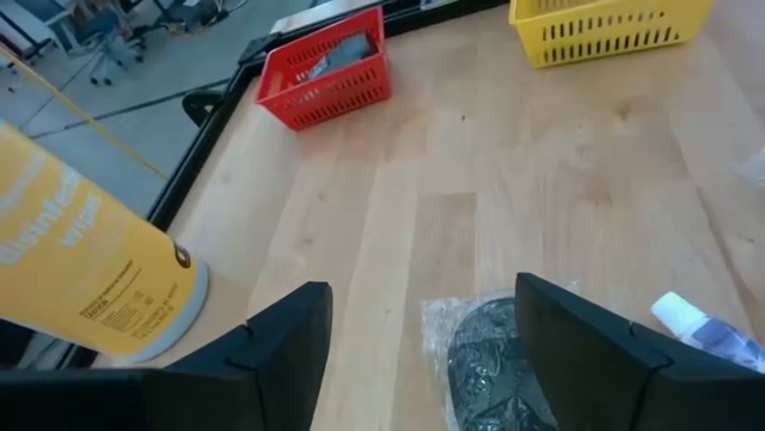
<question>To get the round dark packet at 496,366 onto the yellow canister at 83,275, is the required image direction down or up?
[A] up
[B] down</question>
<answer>[A]</answer>
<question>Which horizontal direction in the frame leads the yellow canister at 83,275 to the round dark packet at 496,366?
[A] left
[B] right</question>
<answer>[B]</answer>
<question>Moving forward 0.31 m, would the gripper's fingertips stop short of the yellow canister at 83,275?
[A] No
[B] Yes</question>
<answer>[A]</answer>
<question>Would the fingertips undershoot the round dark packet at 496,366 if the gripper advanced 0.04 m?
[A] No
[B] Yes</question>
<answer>[B]</answer>
